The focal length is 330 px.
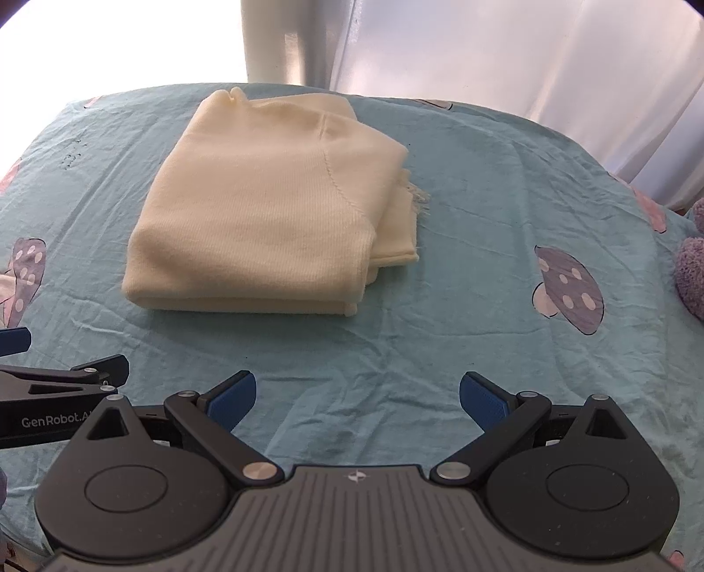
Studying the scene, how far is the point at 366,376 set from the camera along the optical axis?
8.60 inches

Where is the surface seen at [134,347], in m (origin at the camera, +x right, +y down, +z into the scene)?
(-0.178, 0.038, 0.216)

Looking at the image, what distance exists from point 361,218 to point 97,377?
7.16 inches

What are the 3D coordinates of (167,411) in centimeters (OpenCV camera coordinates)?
(-5.3, 3.1, 7.6)

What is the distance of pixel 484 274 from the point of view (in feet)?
0.870

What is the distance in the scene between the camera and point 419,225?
28.2cm

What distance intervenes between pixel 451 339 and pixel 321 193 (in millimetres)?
142

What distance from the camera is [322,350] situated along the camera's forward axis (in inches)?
8.93

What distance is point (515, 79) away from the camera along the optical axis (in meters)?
0.395

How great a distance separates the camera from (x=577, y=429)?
6.4 cm

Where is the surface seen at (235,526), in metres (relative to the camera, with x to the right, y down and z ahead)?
(-0.020, 0.036, 0.041)

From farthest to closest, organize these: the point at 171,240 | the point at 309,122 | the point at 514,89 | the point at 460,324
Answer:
1. the point at 514,89
2. the point at 309,122
3. the point at 460,324
4. the point at 171,240

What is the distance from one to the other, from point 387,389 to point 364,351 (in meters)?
0.031

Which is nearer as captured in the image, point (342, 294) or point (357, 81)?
point (342, 294)

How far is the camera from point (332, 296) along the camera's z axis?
0.206 m

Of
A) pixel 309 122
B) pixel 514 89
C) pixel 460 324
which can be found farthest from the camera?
pixel 514 89

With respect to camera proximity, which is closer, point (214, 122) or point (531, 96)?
point (214, 122)

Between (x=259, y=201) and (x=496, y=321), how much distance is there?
20.3 centimetres

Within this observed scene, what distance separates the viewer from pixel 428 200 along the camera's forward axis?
0.298 meters

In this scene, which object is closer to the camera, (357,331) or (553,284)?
(357,331)

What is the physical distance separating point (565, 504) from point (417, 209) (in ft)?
0.905

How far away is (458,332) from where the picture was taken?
0.781 feet

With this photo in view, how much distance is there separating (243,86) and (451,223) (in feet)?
1.190
